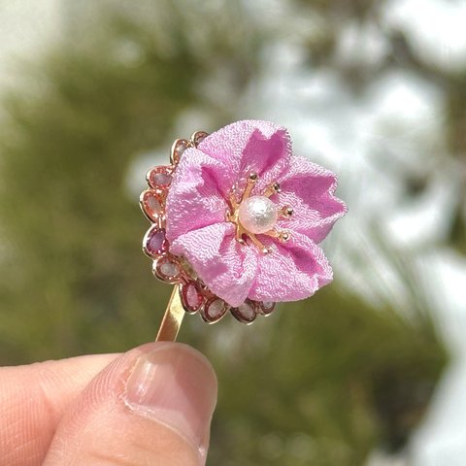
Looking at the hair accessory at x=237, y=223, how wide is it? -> Approximately 3.2 centimetres.
